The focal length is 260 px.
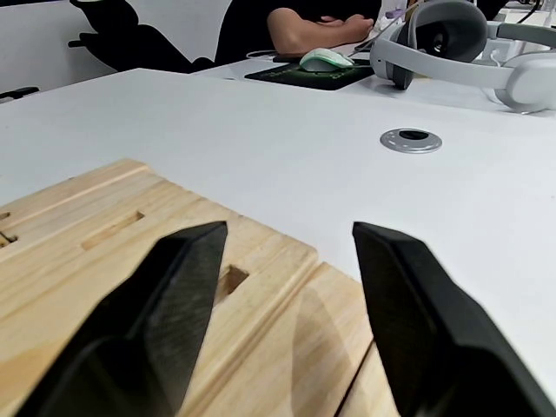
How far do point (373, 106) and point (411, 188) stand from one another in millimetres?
213

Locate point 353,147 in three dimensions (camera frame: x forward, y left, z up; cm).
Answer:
(27.7, -7.3, 7.7)

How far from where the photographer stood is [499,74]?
0.999 ft

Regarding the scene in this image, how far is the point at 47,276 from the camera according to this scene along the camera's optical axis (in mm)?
131

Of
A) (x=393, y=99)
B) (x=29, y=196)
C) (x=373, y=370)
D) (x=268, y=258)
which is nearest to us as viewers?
(x=373, y=370)

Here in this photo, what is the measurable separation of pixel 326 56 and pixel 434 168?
0.456m

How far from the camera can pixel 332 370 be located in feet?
0.308

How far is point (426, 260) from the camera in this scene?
68 millimetres

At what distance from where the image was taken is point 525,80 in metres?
0.291

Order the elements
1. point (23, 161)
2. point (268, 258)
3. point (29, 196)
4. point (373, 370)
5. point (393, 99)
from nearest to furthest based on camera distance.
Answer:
1. point (373, 370)
2. point (268, 258)
3. point (29, 196)
4. point (23, 161)
5. point (393, 99)

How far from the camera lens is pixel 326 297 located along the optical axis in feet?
0.381

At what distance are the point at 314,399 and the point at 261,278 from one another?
0.051 m

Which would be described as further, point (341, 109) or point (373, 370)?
point (341, 109)

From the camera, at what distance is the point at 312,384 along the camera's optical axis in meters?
0.091

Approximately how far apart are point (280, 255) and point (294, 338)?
0.133 ft

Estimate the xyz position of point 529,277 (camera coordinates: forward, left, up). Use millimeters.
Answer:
(141, -132, -31)

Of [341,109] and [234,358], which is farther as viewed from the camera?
[341,109]

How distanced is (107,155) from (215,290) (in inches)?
11.29

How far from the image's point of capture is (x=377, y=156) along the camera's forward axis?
0.257 metres

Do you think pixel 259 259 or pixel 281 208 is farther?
pixel 281 208

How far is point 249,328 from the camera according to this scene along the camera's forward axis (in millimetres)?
104

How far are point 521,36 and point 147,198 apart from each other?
1.919 ft

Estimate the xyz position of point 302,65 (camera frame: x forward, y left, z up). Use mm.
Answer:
(599, -44, 350)
